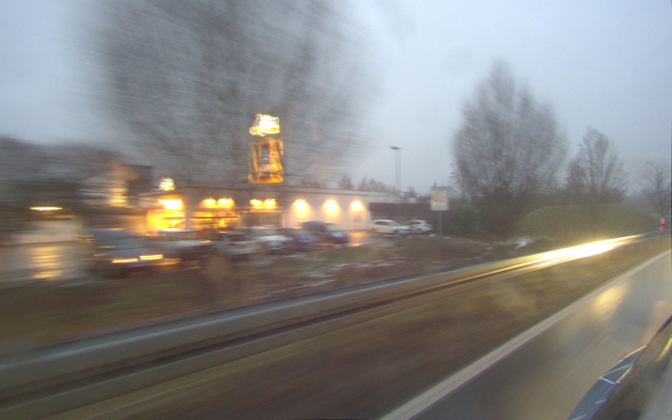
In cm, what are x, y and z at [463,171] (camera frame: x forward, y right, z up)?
(1360, 516, 131)

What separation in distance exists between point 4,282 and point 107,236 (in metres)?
5.23

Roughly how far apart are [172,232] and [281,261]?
13296 mm

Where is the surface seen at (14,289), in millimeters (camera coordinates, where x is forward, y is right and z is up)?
(11526, -10504, -2680)

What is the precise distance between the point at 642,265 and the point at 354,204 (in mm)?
36147

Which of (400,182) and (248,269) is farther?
(400,182)

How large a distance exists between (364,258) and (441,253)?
509 cm

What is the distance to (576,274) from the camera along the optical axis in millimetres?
8490

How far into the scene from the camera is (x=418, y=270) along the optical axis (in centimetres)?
1745

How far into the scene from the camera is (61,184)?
11.0 meters

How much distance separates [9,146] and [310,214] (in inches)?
1195

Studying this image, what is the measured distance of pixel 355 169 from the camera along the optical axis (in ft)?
19.7

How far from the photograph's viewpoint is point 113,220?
37.5 ft

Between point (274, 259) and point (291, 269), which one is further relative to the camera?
point (274, 259)

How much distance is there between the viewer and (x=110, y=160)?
5.16 metres

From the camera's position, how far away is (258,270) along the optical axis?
16.2 metres

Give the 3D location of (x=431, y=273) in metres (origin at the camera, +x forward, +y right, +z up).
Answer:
(17.43, 5.03, -3.24)

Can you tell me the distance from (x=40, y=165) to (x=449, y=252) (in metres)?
22.2

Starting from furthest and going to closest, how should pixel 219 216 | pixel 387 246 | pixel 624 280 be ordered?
pixel 387 246 → pixel 624 280 → pixel 219 216

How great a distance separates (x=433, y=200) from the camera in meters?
37.4

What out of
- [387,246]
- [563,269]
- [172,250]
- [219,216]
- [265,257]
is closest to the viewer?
[172,250]

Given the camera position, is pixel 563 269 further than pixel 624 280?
Yes

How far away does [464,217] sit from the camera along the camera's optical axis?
3918 cm
